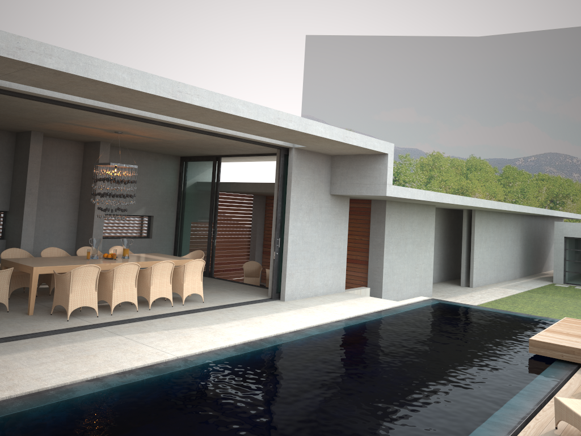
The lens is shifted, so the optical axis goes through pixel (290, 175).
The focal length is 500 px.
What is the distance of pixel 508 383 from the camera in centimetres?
606

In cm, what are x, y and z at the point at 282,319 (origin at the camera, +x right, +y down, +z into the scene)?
(-14, 253, 880)

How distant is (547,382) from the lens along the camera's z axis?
20.3 ft

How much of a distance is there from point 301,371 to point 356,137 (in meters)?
5.10

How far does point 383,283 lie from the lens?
13.8 m

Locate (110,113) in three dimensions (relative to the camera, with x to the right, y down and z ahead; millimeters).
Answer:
(-2747, -949, 7671)

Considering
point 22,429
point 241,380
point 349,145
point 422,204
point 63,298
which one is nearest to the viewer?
point 22,429

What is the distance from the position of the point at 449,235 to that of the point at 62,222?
15.3 m

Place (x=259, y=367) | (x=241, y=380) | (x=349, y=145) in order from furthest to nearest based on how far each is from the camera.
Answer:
(x=349, y=145) > (x=259, y=367) > (x=241, y=380)

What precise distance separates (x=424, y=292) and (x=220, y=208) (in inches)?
275

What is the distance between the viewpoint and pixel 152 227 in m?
13.7

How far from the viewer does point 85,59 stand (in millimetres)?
5587

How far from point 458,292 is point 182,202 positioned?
10.2m

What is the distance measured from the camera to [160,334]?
735 cm

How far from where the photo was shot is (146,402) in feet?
16.0

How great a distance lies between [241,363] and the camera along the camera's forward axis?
6.23 meters

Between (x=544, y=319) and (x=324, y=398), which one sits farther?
(x=544, y=319)

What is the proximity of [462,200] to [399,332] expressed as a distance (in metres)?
6.86

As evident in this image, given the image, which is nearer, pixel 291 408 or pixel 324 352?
pixel 291 408

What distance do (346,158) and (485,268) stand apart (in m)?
11.6

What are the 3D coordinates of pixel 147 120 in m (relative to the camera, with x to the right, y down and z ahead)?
(-2.33, -0.91, 8.17)

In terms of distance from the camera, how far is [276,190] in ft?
36.0

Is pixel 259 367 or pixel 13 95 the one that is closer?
pixel 259 367
